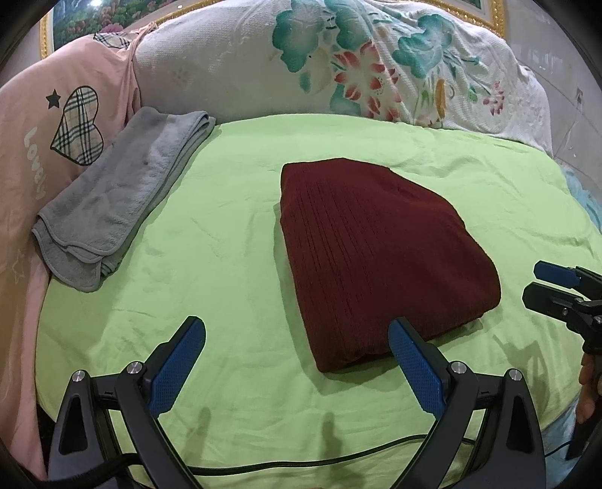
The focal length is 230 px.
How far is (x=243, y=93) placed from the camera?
477mm

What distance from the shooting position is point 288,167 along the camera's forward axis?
0.308 meters

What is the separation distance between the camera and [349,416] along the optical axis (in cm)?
16.6

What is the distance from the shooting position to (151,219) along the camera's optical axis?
0.355 m

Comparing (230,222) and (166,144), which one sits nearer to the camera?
(230,222)

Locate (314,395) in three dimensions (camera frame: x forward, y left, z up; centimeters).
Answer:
(18.2, -1.6, -12.7)

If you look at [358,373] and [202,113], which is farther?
[202,113]

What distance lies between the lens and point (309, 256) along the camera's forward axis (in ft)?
0.693

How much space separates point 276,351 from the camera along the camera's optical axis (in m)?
0.213

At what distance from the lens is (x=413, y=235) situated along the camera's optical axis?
0.695 feet

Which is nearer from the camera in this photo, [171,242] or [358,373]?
[358,373]

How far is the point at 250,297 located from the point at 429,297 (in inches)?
7.30

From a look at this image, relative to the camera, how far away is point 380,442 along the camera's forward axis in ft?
0.479

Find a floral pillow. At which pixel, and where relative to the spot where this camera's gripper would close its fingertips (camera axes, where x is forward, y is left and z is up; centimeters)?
(358, 64), offset (28.1, -14.8, 49.2)

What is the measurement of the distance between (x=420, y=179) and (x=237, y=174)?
13.97 inches

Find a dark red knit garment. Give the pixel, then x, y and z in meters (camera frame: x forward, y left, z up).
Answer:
(376, 248), at (0.199, -0.071, 0.005)

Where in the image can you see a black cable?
[307, 464]

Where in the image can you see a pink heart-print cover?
(56,124)

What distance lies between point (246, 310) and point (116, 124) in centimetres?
62.5

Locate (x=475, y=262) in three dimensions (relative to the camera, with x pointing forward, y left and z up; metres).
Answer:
(0.205, -0.200, -0.009)

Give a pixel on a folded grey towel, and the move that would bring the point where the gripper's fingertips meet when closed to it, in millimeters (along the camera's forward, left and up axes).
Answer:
(113, 203), offset (191, 334, 126)

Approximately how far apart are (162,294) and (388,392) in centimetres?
27.8

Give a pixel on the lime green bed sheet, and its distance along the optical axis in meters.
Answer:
(226, 263), 0.286 meters
